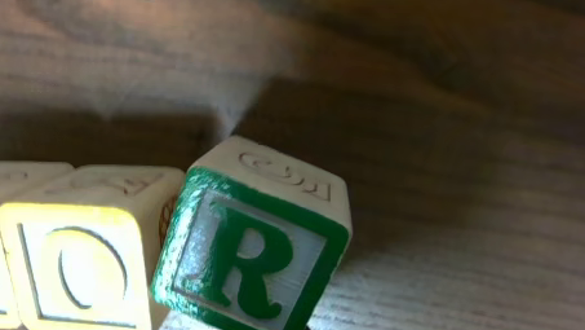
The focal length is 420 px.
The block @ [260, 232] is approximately 3 cm in width.
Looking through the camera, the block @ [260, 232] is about 7 cm away.
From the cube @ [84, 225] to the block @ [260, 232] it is 3 cm.
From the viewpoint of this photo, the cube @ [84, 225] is 8 cm away.
